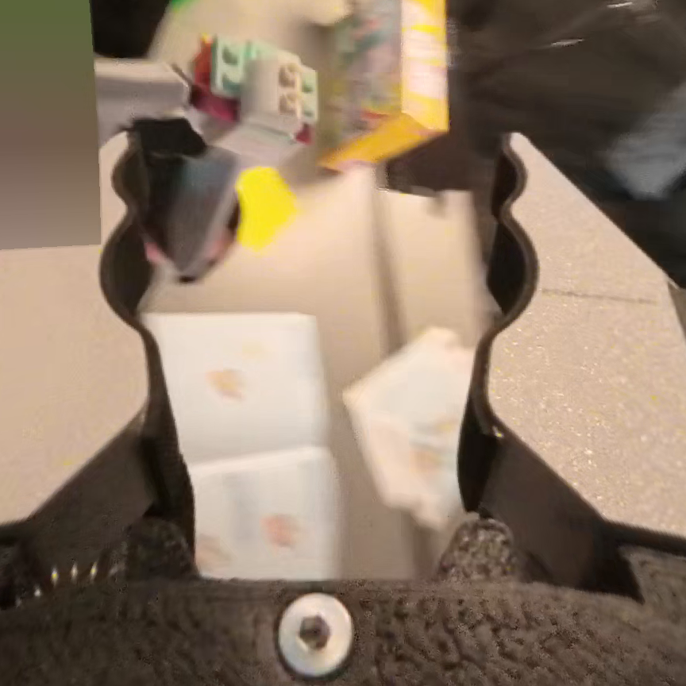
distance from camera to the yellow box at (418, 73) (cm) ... 60.6
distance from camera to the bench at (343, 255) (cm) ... 70.6
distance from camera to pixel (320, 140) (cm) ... 69.8
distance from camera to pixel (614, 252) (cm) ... 9.7
